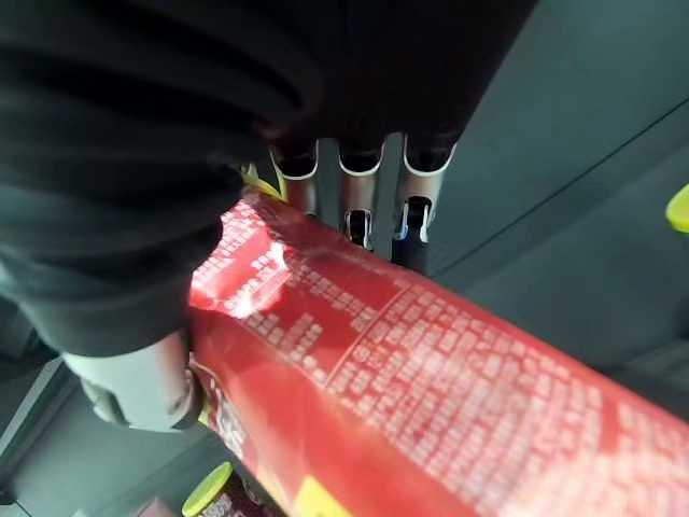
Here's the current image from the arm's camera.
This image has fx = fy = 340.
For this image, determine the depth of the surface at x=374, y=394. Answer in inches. about 2.9 in
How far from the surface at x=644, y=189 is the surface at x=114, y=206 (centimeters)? about 45.5 cm
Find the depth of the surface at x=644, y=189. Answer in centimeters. about 33.6 cm
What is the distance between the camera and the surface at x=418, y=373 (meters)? about 0.070 m
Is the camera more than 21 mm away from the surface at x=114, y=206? yes
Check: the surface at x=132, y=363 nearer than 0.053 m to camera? no
